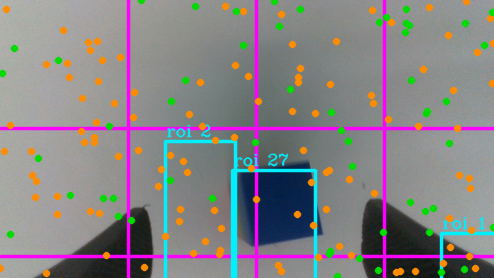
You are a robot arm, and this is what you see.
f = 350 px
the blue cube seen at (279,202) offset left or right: right by 19 mm
